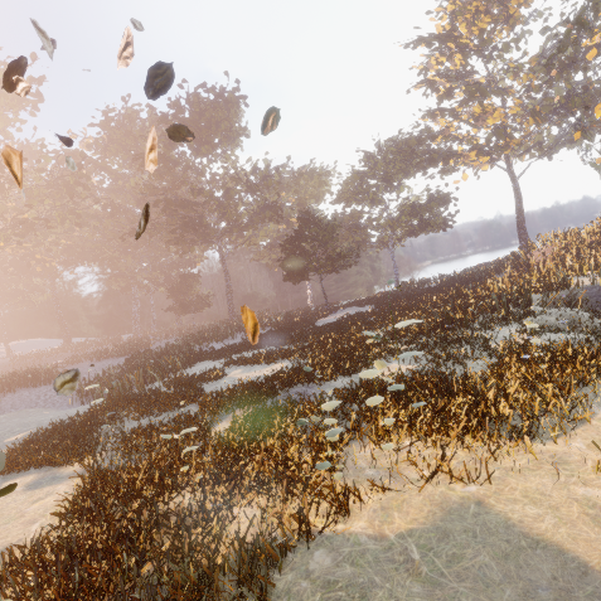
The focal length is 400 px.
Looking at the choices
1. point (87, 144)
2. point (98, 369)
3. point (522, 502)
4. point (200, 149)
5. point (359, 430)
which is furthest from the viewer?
point (87, 144)

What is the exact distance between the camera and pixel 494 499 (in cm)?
552

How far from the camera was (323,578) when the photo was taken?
4.62 m

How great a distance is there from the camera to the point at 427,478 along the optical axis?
5.82 m

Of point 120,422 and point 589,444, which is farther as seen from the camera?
point 120,422

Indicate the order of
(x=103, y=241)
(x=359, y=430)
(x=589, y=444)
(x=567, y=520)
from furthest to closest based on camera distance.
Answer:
(x=103, y=241)
(x=359, y=430)
(x=589, y=444)
(x=567, y=520)

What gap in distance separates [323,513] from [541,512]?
2776 millimetres

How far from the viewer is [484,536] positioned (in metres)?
4.92

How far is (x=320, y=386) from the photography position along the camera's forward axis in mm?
12645

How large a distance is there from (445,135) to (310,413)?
44.4 meters

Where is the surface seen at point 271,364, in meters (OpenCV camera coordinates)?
(-1.33, 2.84, 17.89)

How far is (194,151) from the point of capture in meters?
42.7

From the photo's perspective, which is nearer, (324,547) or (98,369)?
(324,547)

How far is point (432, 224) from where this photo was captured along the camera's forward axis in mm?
46995

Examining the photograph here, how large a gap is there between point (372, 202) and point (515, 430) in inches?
1827

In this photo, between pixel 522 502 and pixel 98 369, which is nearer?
pixel 522 502

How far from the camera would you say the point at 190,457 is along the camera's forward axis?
831 cm

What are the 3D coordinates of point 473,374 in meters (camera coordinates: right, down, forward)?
(4.15, 1.79, 9.95)

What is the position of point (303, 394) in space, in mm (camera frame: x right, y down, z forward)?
(50, 2886, 12398)

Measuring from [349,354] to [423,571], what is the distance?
10337 millimetres

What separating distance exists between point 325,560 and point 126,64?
573cm

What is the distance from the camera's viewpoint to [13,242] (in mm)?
45477

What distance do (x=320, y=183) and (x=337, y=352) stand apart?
44.2m
